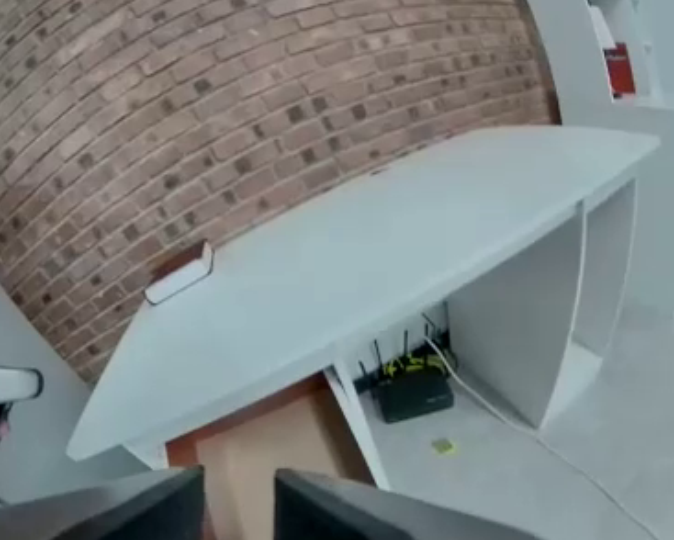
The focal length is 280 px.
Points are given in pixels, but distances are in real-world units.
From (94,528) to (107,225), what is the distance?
0.823 meters

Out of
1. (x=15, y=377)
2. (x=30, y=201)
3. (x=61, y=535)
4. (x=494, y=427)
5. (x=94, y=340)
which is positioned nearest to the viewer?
(x=61, y=535)

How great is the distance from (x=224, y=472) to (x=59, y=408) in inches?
23.25

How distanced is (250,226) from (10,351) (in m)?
0.775

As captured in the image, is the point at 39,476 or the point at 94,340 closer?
the point at 39,476

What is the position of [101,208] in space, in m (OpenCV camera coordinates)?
(-0.611, -0.204, 0.582)

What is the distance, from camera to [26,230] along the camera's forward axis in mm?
484

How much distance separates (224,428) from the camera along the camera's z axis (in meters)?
0.407

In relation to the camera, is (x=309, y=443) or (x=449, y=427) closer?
(x=309, y=443)

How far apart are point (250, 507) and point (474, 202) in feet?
1.892

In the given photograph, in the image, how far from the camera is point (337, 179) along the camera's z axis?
844 mm

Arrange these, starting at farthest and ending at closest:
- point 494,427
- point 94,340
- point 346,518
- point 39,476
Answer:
point 494,427
point 94,340
point 39,476
point 346,518

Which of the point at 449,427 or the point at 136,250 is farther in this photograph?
the point at 449,427

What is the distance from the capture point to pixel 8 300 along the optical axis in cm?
43.3

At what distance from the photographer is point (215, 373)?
0.248 m

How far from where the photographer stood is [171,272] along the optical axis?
52.3 centimetres

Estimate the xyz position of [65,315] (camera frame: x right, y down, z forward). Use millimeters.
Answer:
(-831, 101, 584)

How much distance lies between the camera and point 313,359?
0.312 meters

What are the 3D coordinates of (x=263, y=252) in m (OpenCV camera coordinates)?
(-0.145, -0.038, 0.552)

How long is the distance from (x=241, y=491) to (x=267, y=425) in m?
0.122

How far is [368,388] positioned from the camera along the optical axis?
1047 mm

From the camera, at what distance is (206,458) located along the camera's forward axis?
37.3 centimetres

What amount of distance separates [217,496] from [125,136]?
2.821ft
